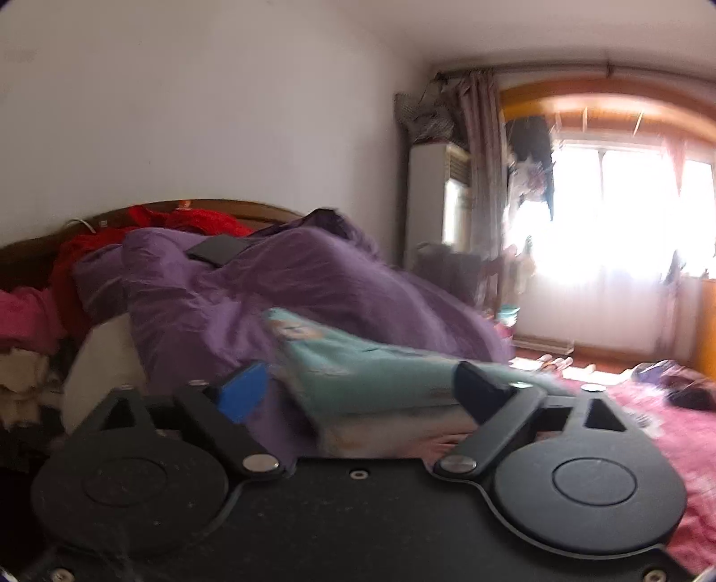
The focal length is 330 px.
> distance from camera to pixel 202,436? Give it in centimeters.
6.9
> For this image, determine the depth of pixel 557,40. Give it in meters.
1.555
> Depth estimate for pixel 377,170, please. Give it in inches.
79.6
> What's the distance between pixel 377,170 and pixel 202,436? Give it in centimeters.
211.2
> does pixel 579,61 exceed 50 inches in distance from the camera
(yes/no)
yes
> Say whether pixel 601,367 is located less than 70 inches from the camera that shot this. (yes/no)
no
